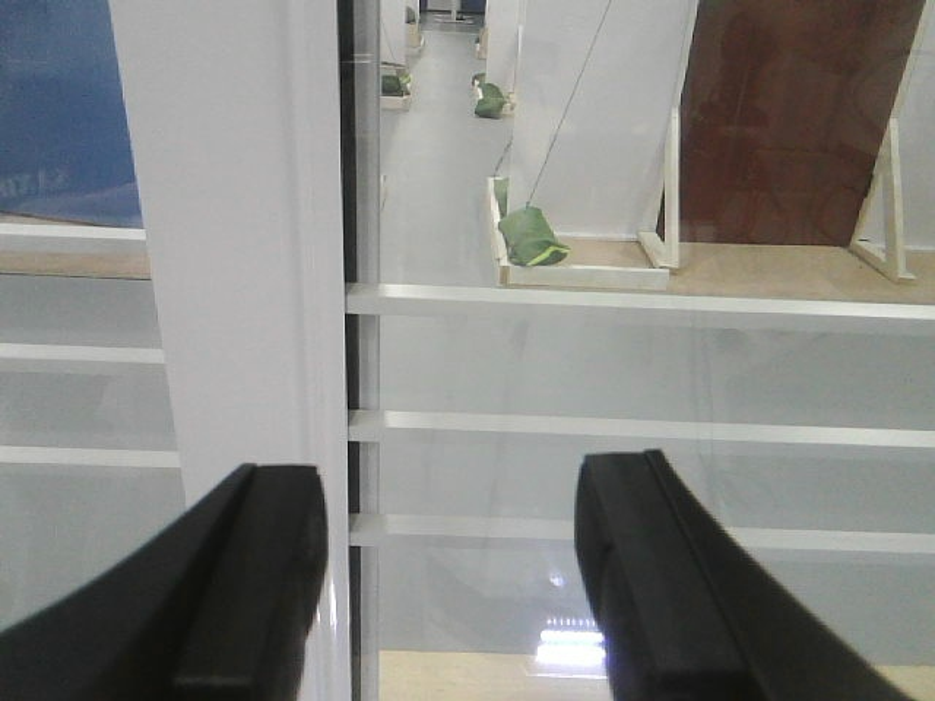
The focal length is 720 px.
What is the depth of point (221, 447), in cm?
34.2
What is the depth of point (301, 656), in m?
0.096
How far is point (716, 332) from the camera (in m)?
0.324
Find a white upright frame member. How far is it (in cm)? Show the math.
Pixel: (235, 235)
Edge pixels: (164, 352), (343, 347)
Span in the image = sqrt((343 - 164)^2 + (352 - 347)^2) = 179 px
Physical span ≈ 7.9 cm
Distance = focal length * physical span / span in the image = 720 * 7.9 / 179 = 31.8 cm
